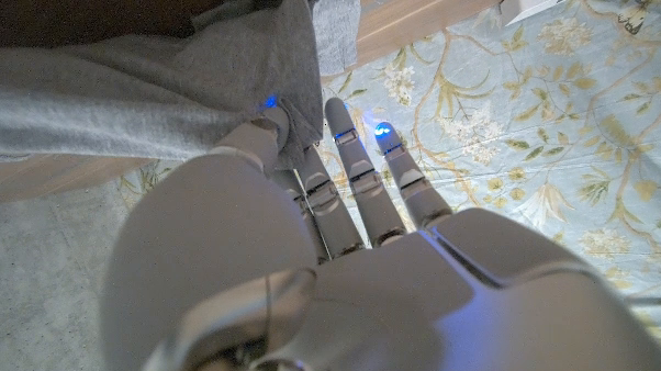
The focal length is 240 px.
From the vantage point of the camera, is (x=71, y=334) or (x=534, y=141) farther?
(x=71, y=334)

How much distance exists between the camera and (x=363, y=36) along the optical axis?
0.45 m

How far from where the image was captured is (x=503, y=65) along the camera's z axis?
1.812ft

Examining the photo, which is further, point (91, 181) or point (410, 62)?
point (91, 181)

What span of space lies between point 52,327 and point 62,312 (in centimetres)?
4.0

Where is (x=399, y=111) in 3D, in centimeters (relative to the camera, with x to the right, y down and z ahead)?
(17.1, -16.9, 61.8)

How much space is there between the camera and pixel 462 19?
0.55 meters

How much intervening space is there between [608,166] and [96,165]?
1.21 meters

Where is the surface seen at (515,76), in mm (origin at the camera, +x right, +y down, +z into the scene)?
(407, -220, 550)

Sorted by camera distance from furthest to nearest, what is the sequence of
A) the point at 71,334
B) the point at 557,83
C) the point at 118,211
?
the point at 118,211
the point at 71,334
the point at 557,83

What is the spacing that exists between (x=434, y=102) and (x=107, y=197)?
3.792ft

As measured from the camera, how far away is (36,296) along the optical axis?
0.67m

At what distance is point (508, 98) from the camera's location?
0.56m

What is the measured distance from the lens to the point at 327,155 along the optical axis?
68.1 cm

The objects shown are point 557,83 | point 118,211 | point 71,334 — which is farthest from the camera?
point 118,211

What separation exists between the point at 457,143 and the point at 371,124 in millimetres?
211

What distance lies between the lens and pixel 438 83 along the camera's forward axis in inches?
23.10

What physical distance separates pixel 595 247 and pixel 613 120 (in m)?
0.26

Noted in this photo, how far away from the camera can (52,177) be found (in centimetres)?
58.9

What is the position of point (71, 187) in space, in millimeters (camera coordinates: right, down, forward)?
(-820, 6, 767)

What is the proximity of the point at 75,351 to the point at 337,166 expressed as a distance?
0.92 meters

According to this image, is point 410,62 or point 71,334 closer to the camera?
point 410,62

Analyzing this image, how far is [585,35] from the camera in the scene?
51.5 centimetres
